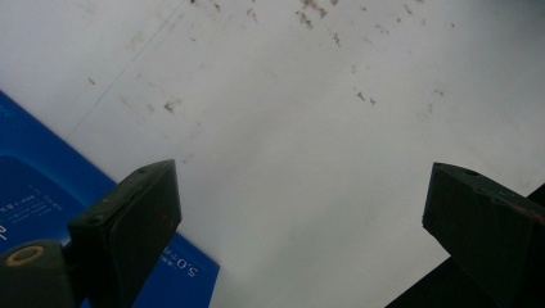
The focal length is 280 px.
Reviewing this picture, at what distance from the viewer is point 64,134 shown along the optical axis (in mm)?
226

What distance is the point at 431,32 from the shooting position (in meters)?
0.230

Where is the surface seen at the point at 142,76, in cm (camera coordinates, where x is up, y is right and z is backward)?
(6.2, -10.4, -22.1)

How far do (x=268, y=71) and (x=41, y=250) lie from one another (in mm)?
197

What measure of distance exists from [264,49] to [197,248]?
18.4 centimetres

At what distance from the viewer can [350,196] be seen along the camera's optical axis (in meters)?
0.256

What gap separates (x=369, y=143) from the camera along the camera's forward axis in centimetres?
24.7

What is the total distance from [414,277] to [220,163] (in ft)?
0.734

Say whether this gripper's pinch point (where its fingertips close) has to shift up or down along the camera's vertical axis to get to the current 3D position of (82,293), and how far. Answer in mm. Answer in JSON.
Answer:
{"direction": "down", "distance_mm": 23}

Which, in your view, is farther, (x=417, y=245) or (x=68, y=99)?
(x=417, y=245)

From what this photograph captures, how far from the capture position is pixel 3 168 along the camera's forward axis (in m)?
0.170

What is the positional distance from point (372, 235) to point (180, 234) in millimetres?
179

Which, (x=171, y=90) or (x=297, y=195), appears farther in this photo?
(x=297, y=195)

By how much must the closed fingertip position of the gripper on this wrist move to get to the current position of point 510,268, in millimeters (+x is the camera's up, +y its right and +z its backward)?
(-19, 46, 49)

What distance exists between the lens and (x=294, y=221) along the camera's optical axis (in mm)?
258

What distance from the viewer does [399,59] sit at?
23.3cm

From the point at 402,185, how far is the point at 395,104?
0.075m

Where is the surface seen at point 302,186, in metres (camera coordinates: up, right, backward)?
(-0.029, 0.027, -0.252)

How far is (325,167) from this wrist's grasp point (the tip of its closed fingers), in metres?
0.141

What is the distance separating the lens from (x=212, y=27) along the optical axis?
0.218 metres

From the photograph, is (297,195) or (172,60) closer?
(172,60)

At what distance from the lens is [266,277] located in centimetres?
26.8

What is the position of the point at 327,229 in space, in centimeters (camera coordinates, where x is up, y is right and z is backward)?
(-7.0, 5.1, -26.1)

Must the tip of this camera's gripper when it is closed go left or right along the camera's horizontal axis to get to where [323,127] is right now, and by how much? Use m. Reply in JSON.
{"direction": "right", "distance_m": 0.034}
